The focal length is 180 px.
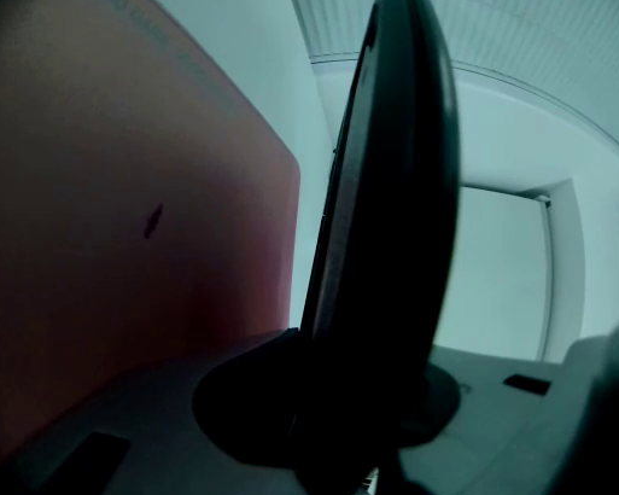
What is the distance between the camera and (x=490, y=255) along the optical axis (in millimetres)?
473

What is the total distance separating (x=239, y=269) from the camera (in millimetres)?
170

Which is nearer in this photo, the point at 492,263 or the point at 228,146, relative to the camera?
the point at 228,146

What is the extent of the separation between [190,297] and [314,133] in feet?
1.212

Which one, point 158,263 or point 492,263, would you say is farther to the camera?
point 492,263

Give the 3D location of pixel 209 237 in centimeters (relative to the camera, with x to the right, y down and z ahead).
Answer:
(-7.6, -0.7, 12.9)

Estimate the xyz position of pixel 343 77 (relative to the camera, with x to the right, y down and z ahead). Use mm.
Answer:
(68, -371, 303)

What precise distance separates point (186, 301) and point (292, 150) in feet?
0.789

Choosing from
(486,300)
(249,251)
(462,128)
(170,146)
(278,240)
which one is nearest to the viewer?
(170,146)

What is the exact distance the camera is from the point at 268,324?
23.8 centimetres

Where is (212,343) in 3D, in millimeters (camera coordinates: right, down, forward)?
(-88, 87, 146)

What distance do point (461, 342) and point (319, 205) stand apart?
0.653m

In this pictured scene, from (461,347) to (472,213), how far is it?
18.83 inches

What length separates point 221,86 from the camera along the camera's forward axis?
108 millimetres

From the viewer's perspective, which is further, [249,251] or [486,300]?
[486,300]

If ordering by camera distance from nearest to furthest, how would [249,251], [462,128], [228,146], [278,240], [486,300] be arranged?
1. [228,146]
2. [249,251]
3. [278,240]
4. [462,128]
5. [486,300]

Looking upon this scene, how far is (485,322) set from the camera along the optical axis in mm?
449

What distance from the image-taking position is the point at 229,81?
114 millimetres

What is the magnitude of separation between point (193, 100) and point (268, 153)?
10.7 cm

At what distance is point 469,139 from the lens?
35.9cm

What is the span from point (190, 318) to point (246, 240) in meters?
0.087

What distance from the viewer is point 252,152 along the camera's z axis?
165 millimetres

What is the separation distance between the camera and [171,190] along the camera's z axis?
0.094 meters
